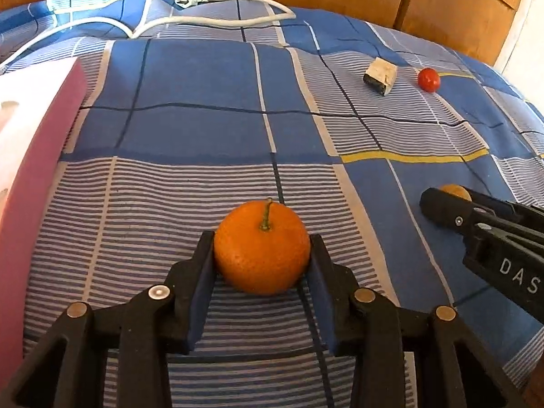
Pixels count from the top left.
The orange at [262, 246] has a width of 37 millimeters.
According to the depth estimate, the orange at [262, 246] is 93 millimeters from the camera.
